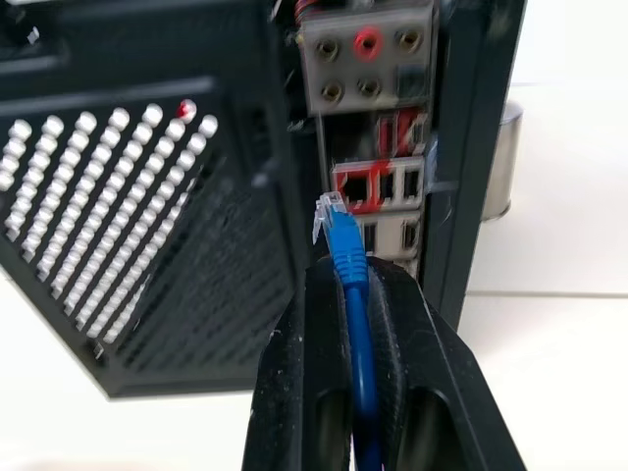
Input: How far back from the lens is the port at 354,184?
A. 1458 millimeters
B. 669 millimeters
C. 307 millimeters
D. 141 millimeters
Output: D.
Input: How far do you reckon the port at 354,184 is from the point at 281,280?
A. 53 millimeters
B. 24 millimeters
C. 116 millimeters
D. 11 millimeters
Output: A.
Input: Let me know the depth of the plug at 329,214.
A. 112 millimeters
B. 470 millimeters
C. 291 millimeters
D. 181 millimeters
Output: A.
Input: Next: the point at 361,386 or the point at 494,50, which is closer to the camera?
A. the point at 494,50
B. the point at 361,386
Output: B.
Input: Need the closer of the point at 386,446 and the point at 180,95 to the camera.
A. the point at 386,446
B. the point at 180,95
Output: A.
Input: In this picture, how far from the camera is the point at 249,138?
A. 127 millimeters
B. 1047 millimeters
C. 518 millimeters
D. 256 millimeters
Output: A.
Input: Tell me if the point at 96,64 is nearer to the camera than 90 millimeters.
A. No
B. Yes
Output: A.
